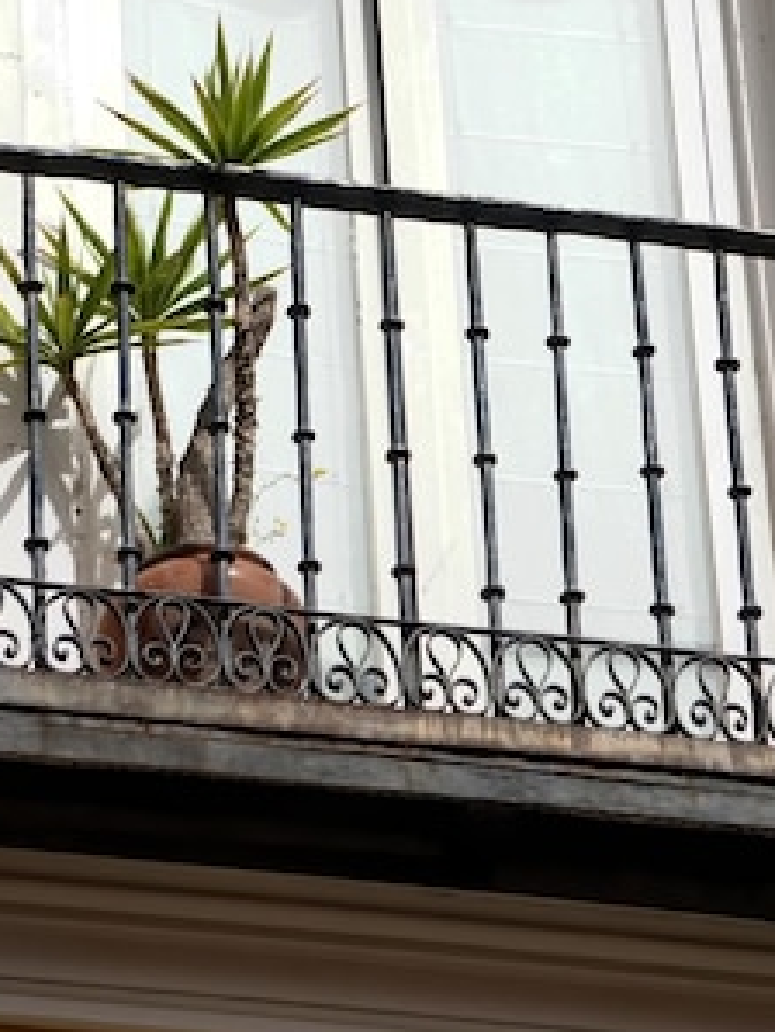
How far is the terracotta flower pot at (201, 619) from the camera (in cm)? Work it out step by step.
Opposite edges: (101, 611), (307, 634)
Real span ≈ 34.0 cm
Span in pixels = √((307 - 101)² + (634 - 611)²) = 207 px
Focal length ≈ 6340 px
Distance = focal length × real span / span in pixels = 6340 × 34.0 / 207 = 1041.4 cm
